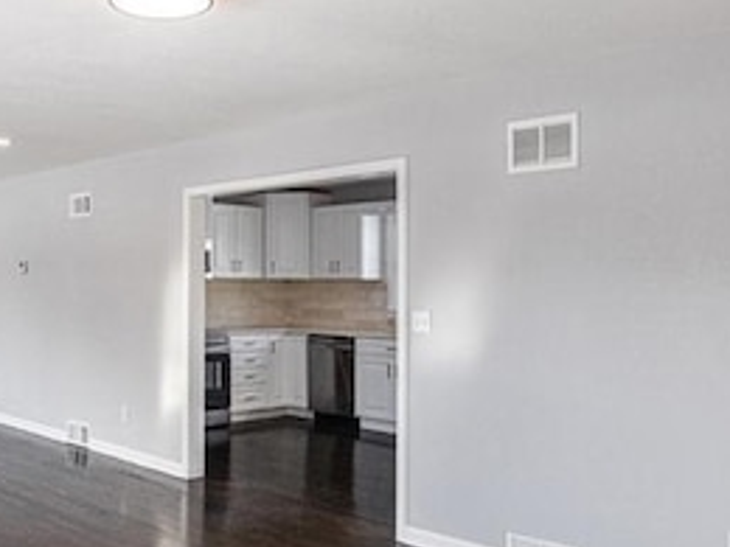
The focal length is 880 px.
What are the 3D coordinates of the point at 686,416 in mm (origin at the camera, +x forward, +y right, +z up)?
(4037, 1323, -611)

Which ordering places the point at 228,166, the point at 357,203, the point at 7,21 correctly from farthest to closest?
the point at 357,203 → the point at 228,166 → the point at 7,21

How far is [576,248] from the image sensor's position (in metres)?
4.36

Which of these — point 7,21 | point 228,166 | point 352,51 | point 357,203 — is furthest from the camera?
point 357,203

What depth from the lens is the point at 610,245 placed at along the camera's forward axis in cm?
427

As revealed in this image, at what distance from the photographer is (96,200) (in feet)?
23.3

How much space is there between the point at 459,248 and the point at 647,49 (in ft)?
4.15

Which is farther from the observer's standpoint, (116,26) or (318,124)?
(318,124)

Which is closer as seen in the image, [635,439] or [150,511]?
[635,439]

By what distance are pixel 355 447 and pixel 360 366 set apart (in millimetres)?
999

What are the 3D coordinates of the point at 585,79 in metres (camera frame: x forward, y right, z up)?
(4.34, 0.98, 0.89)

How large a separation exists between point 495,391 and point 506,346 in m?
0.24

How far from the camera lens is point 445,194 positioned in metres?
4.81

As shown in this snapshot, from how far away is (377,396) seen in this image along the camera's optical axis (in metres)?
8.32

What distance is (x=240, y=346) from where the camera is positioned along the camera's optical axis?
28.8ft

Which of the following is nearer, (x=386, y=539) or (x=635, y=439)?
(x=635, y=439)

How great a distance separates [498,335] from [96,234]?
3.84 m

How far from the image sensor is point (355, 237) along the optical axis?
29.4 feet

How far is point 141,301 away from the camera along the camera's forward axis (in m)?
6.64

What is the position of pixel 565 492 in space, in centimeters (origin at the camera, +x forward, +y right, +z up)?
(435, 91, -103)

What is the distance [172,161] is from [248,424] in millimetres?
3259

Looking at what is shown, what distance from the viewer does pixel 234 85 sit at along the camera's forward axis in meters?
4.59

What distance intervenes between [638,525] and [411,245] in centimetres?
177
